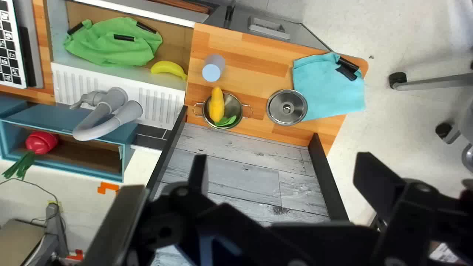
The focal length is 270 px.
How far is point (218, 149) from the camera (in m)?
0.624
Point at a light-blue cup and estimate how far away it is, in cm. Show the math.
Location: (214, 65)
Edges: (203, 65), (223, 70)
Size in pixels = √((223 - 203)² + (70 - 65)²) = 21 px
Actual size ≈ 4.1 cm
Distance from the camera = focal length × actual size / size in pixels = 270 × 4.1 / 21 = 52.7 cm
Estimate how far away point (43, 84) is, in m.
0.672
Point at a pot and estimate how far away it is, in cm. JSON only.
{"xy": [234, 105], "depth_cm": 65.7}
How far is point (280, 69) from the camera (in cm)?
61.6
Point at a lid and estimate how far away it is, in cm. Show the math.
Location: (286, 105)
Edges: (266, 107), (307, 107)
Size in pixels = 307 - 266 = 41 px
Actual size ≈ 9.6 cm
Distance from the camera = focal length × actual size / size in pixels = 270 × 9.6 / 41 = 63.2 cm
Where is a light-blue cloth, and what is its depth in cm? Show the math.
Location: (334, 94)
Edges: (296, 90), (362, 78)
Size in pixels = √((362 - 296)² + (90 - 78)²) = 67 px
Actual size ≈ 14.1 cm
Distance from the camera = focal length × actual size / size in pixels = 270 × 14.1 / 67 = 56.8 cm
